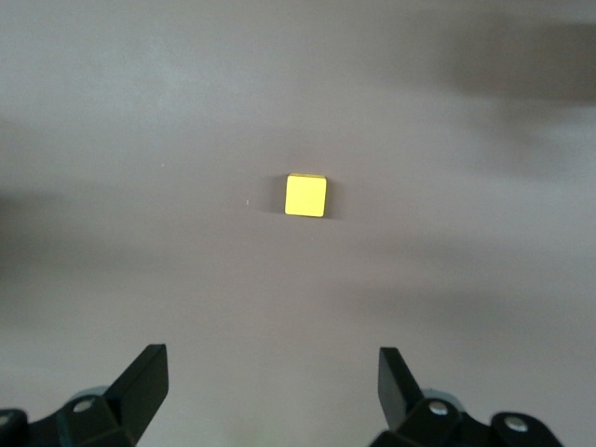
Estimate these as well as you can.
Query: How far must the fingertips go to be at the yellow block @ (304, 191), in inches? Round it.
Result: 12 in
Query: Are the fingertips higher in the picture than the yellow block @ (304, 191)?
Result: no
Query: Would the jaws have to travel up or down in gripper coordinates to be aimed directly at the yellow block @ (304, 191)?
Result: up
